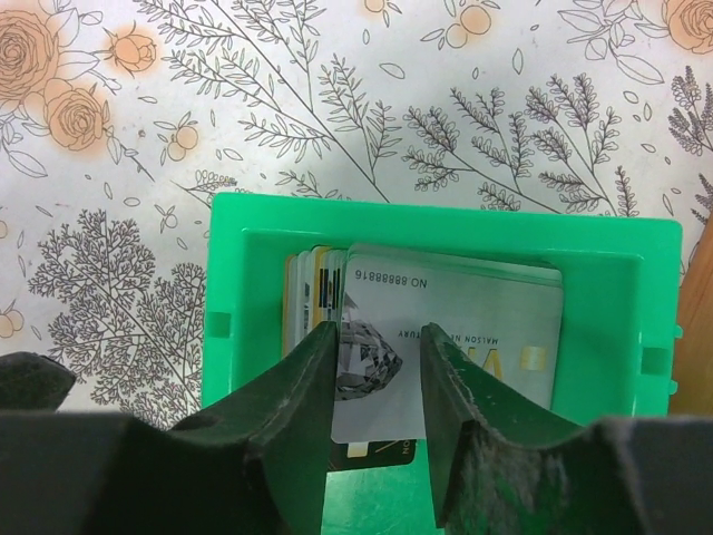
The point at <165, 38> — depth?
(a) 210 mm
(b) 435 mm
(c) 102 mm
a
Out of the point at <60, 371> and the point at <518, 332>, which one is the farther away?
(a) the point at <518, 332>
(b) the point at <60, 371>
a
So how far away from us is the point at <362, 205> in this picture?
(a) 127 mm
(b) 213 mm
a
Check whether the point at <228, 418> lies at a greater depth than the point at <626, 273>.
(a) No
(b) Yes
a
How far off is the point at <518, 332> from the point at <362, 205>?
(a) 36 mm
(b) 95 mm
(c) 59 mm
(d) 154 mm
c
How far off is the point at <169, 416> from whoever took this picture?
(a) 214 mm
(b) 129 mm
a
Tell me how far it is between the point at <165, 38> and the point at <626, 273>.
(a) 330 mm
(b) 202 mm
b
